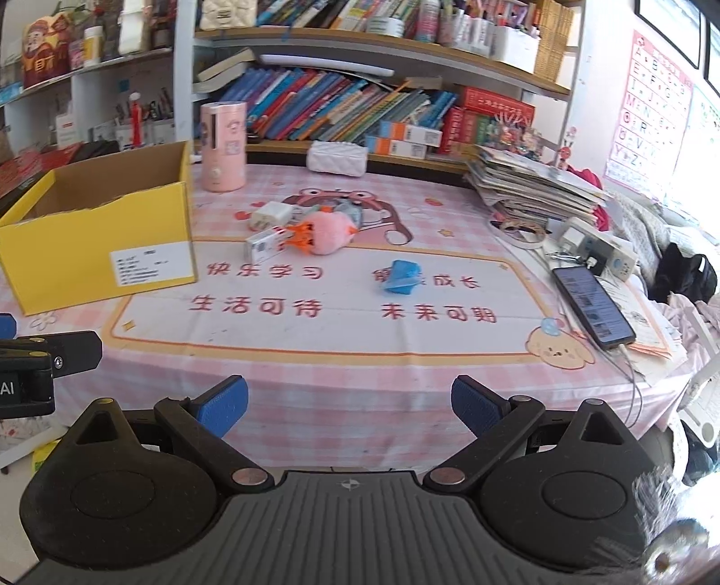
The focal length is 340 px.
Query: Find the distance between the yellow box at pixel (101, 228) and the camera.
A. 77.3 centimeters
B. 44.8 centimeters
C. 15.0 centimeters
D. 25.9 centimeters
Result: D.
Query: Could you figure out which of the pink cylinder appliance at pixel (223, 137) and the pink plush toy at pixel (326, 230) is farther away?
A. the pink plush toy
B. the pink cylinder appliance
Result: B.
Query: Check whether the width of the pink plush toy at pixel (326, 230) is under 20 centimeters.
A. No
B. Yes
Result: B.
